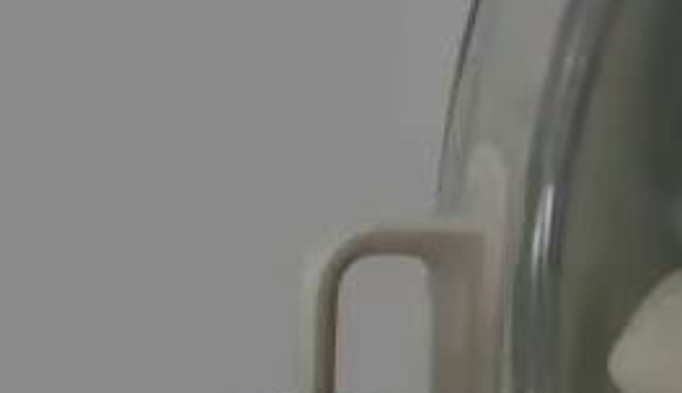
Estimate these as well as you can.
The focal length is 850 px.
pixel 220,14 distance from lens - 20 in.
pixel 3,345 to pixel 34,184 straight line - 4 in.
pixel 3,345 distance to camera - 21 in.
pixel 357,308 camera depth - 21 in.
